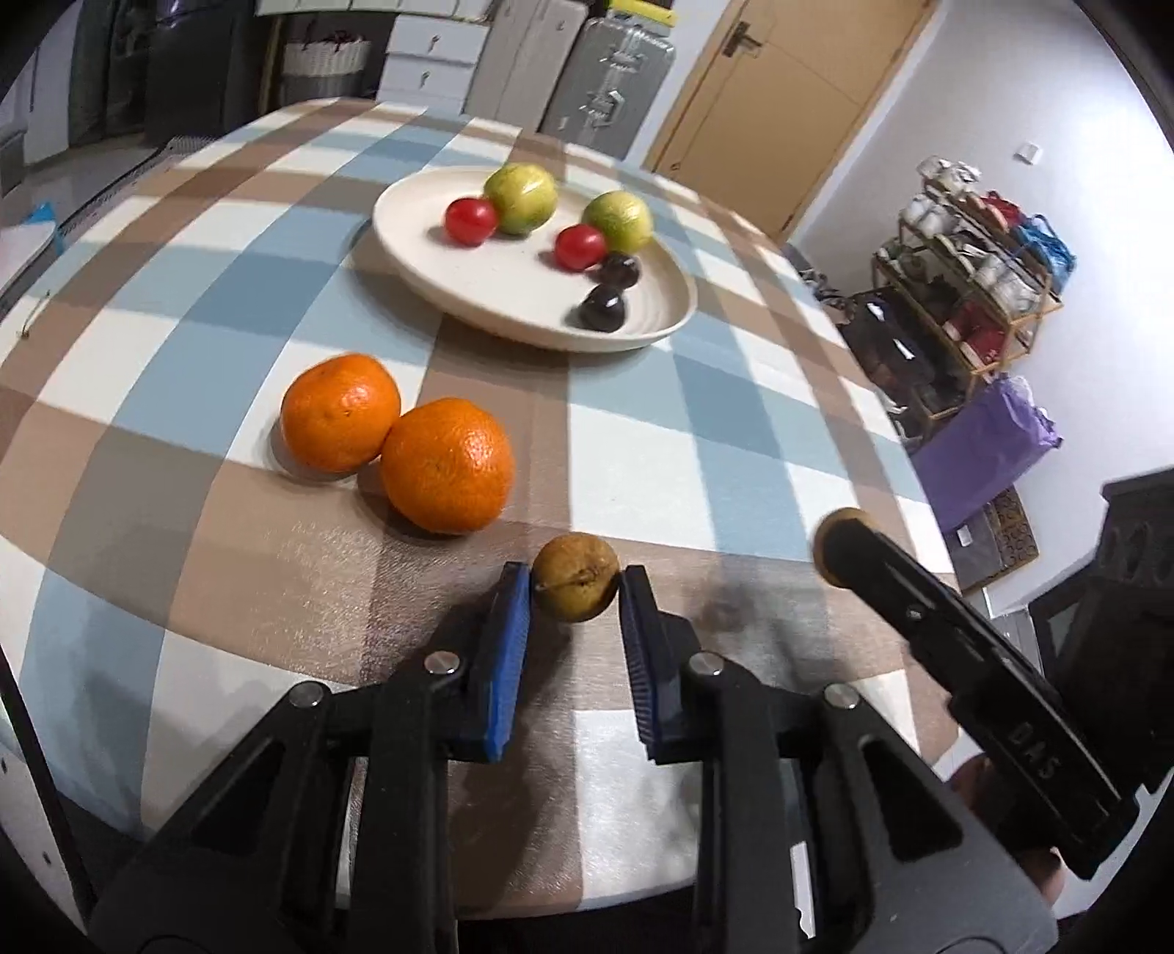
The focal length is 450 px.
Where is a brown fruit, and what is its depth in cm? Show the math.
Location: (574, 579)
Endpoints: (570, 532), (585, 621)
Size in pixels = √((585 − 570)² + (621 − 532)²) = 90 px
Physical size ≈ 2.5 cm
Depth = focal length × physical size / size in pixels = 450 × 2.5 / 90 = 12.5 cm
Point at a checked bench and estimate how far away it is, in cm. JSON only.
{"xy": [734, 456], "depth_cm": 22.6}
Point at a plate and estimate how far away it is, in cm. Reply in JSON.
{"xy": [439, 287], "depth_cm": 17.5}
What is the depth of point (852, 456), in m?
0.28
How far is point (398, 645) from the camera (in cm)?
11.8
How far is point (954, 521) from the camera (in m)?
1.02
